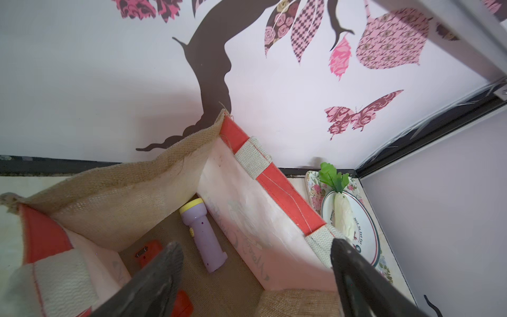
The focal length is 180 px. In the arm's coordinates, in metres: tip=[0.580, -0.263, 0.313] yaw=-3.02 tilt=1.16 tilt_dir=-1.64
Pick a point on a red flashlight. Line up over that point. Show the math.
Red flashlight: at (147, 252)
Spot straight below the gripper: (190, 282)
Error right in the image ≈ -0.074 m
Error up in the image ≈ 0.034 m
Image right, in the arm's axes = (cos(yaw), sin(yaw)) = (cos(-3.02), sin(-3.02)) = (-0.993, -0.121)
Image up, in the arm's axes = (-sin(yaw), cos(yaw)) = (0.121, -0.993)
Move = error right * image right + error up * image up = -0.074 * (-0.993, -0.121) + 0.034 * (0.121, -0.993) = (0.078, -0.025) m
Goal = tip + move = (0.580, -0.263) + (0.078, -0.025) = (0.658, -0.288) m
Length of the move = sqrt(0.078^2 + (-0.025)^2) = 0.082 m
Lined up before the move (within 0.02 m)? 0.082 >= 0.02, so no
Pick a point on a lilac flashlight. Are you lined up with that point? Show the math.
Lilac flashlight: at (201, 233)
Spot straight below the gripper: (190, 282)
Error right in the image ≈ 0.001 m
Error up in the image ≈ 0.066 m
Image right, in the arm's axes = (cos(yaw), sin(yaw)) = (cos(-3.02), sin(-3.02)) = (-0.993, -0.121)
Image up, in the arm's axes = (-sin(yaw), cos(yaw)) = (0.121, -0.993)
Move = error right * image right + error up * image up = 0.001 * (-0.993, -0.121) + 0.066 * (0.121, -0.993) = (0.007, -0.066) m
Goal = tip + move = (0.580, -0.263) + (0.007, -0.066) = (0.587, -0.329) m
Length of the move = sqrt(0.007^2 + (-0.066)^2) = 0.066 m
Lined up (within 0.02 m)? 0.066 >= 0.02, so no
